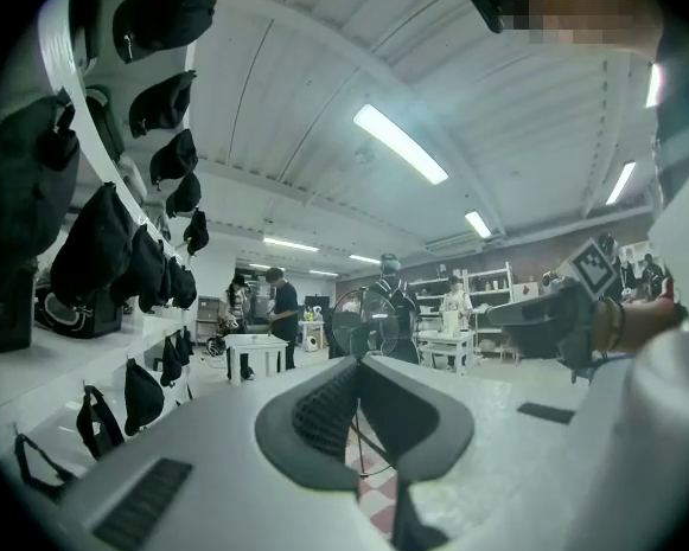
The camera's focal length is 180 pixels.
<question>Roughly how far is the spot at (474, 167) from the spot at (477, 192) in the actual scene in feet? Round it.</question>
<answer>1ft</answer>
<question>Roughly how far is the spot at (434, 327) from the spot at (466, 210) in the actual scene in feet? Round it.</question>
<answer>9ft</answer>
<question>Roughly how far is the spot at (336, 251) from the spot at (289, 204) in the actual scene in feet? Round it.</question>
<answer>7ft</answer>
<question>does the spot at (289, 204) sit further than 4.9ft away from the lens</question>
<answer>Yep</answer>
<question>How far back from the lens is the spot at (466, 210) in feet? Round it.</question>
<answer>9ft</answer>
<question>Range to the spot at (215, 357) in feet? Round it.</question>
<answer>10ft</answer>
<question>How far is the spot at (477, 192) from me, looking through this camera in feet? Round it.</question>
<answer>6ft</answer>
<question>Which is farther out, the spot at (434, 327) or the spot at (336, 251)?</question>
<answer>The spot at (336, 251)</answer>
